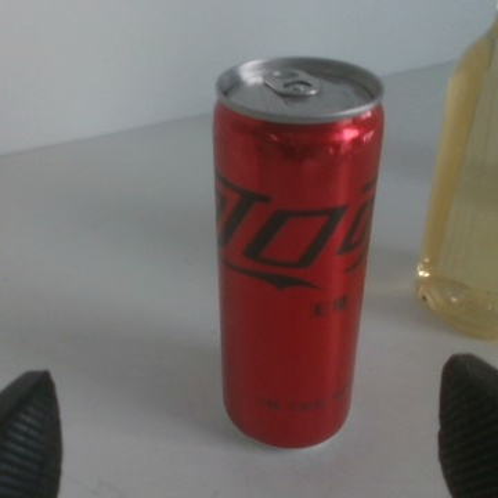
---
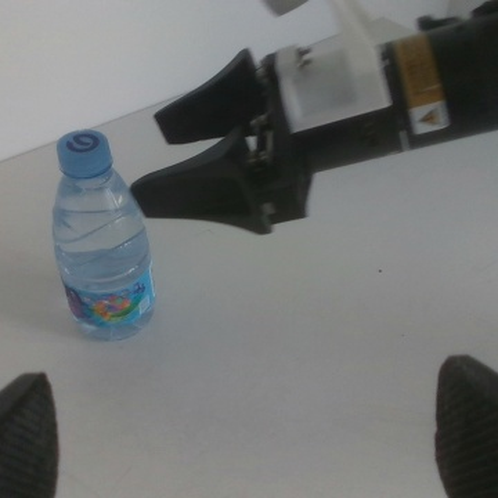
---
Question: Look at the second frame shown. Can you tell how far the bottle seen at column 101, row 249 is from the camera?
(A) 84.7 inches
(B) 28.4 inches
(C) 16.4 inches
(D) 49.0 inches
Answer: C

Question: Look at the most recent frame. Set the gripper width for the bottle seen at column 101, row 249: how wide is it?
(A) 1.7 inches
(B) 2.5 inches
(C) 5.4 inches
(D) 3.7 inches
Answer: B

